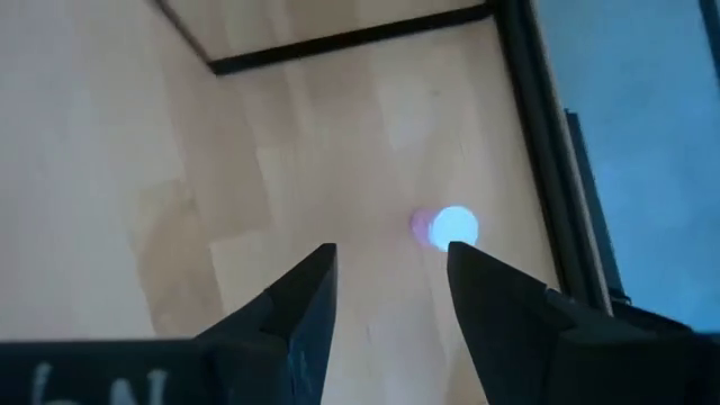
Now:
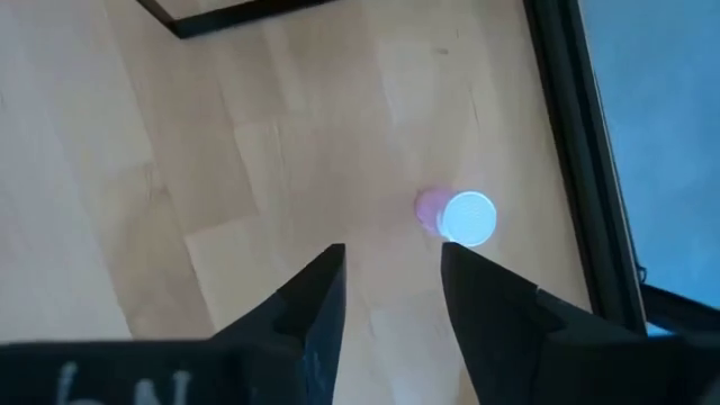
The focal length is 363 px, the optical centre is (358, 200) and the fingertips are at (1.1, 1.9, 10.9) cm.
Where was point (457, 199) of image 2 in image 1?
[444, 212]
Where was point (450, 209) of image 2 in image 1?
[438, 221]
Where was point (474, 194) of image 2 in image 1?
[459, 208]
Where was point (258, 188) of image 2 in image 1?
[273, 201]
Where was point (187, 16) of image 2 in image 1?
[224, 57]
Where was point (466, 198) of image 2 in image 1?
[452, 212]
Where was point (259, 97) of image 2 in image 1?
[278, 125]
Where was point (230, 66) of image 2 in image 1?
[255, 100]
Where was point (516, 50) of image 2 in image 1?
[499, 97]
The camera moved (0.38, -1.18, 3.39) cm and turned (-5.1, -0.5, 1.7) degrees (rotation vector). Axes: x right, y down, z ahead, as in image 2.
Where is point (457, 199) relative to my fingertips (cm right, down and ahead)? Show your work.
In image 1: (444, 212)
Lens distortion: small
With the camera's turn undone = (444, 212) rotated by (5.1, 0.5, -1.7) degrees = (447, 177)
Parallax in y = 177 - 199 = -22 px
Pixels from centre = 177 - 200 = -23 px
Depth = (focal length * move down - pixels from centre * move ahead) / parallax = (363 * (-1.18) - (-23) * 3.39) / (-22) = (-428.34 - (-77.97)) / (-22) = -350.37 / (-22) = 15.9 cm
Right of the camera = (x - centre x) * depth / focal length = (457 - 358) * 15.9 / 363 = 4.3 cm
Down from the camera = (y - centre y) * depth / focal length = (199 - 200) * 15.9 / 363 = 0.0 cm
From the fingertips = (right, down, depth) - fingertips = (4.3, 0.0, 15.9) - (1.1, 1.9, 10.9) = (3.2, -1.9, 5.0) cm
Would the fingertips close on that exact spot? no
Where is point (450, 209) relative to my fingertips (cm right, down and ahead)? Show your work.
In image 1: (438, 221)
Lens distortion: small
With the camera's turn undone = (438, 221) rotated by (5.1, 0.5, -1.7) degrees = (441, 186)
Parallax in y = 186 - 209 = -23 px
Pixels from centre = 186 - 200 = -14 px
Depth = (focal length * move down - pixels from centre * move ahead) / parallax = (363 * (-1.18) - (-14) * 3.39) / (-23) = (-428.34 - (-47.46)) / (-23) = -380.88 / (-23) = 16.6 cm
Right of the camera = (x - centre x) * depth / focal length = (450 - 358) * 16.6 / 363 = 4.2 cm
Down from the camera = (y - centre y) * depth / focal length = (209 - 200) * 16.6 / 363 = 0.4 cm
From the fingertips = (right, down, depth) - fingertips = (4.2, 0.4, 16.6) - (1.1, 1.9, 10.9) = (3.1, -1.5, 5.7) cm
Would the fingertips close on that exact spot? no
